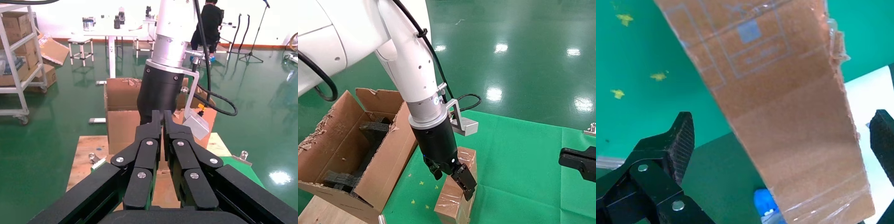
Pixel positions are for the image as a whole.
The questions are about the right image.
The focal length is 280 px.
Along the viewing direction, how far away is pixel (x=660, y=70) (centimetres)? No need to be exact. Around 32 centimetres.
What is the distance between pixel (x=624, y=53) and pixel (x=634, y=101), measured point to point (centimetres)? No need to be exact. Around 6 centimetres.
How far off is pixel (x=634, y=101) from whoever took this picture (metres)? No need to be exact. Around 0.33 metres.
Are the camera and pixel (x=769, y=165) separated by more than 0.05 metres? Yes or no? Yes.
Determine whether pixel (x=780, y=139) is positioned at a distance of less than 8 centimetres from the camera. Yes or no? No.
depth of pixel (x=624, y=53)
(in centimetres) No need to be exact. Around 30 centimetres.
